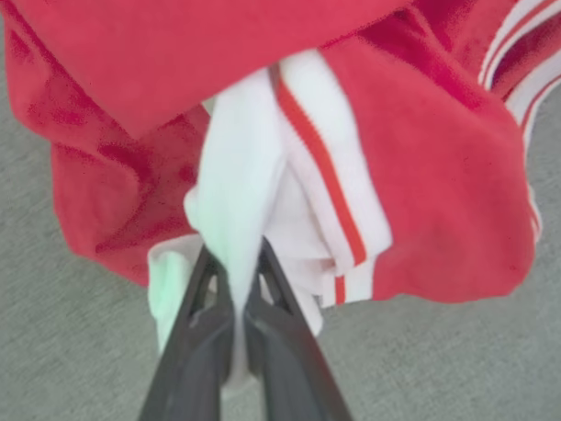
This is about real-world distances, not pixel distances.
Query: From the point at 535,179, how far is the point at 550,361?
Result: around 8.6 cm
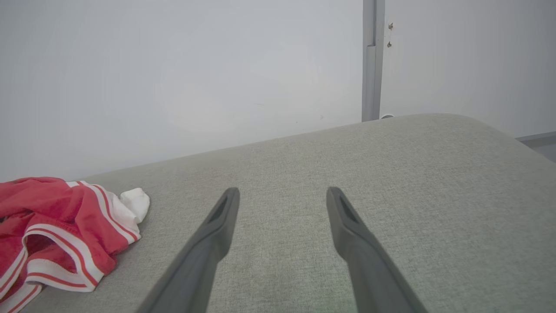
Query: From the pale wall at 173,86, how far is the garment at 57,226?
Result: around 38.3 cm
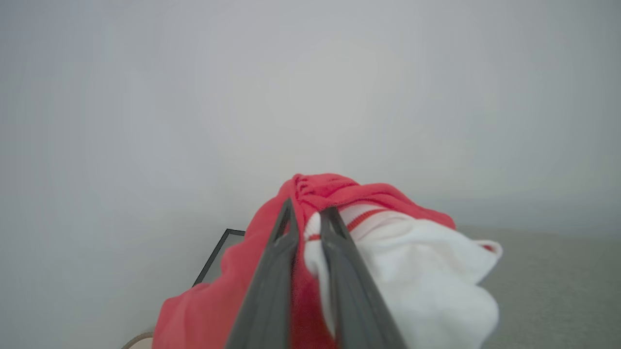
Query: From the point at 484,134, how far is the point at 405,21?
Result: around 22.7 cm
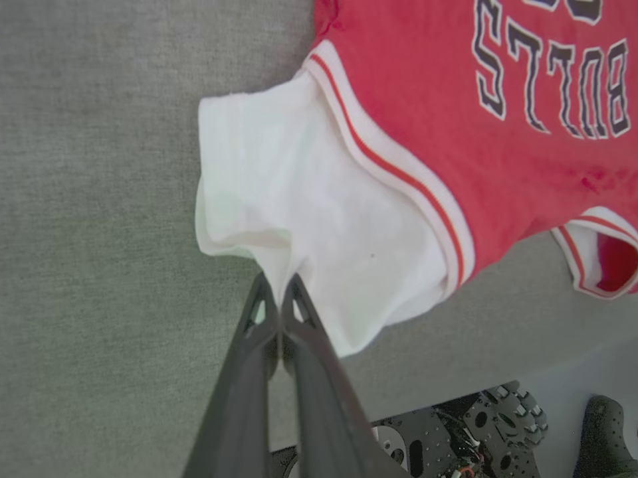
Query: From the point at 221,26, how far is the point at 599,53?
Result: around 25.4 cm
